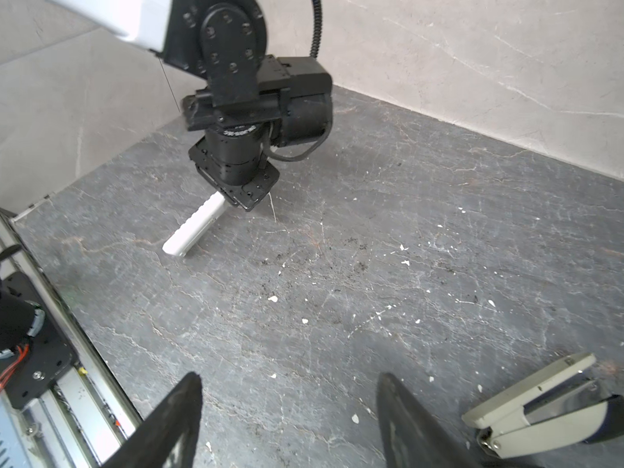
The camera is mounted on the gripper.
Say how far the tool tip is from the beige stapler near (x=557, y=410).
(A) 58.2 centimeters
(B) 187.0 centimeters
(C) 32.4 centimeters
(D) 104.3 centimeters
(C)
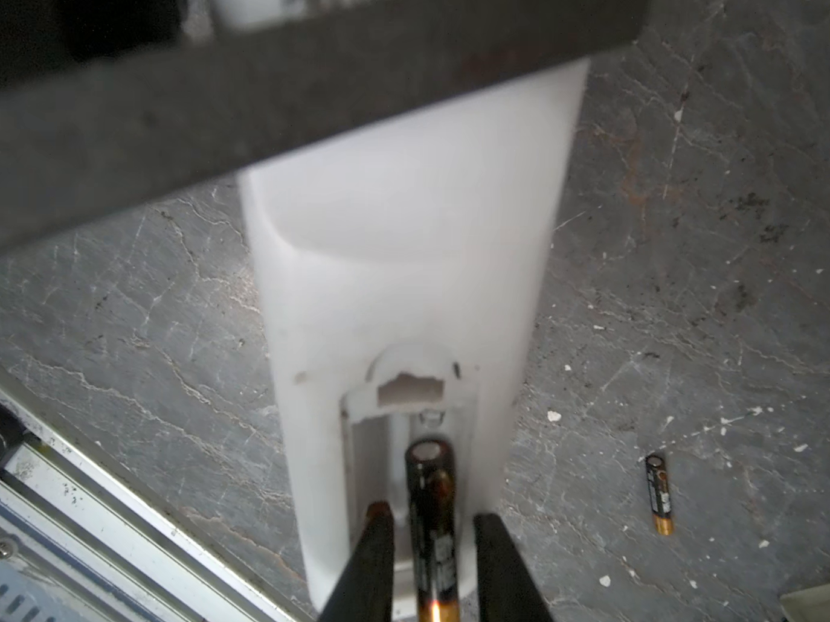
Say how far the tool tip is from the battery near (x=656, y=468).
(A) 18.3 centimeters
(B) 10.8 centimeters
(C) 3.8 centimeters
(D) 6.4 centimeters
(A)
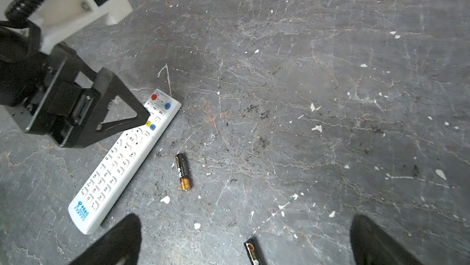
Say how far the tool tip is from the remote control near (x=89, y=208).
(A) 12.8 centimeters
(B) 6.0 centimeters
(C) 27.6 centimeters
(C)
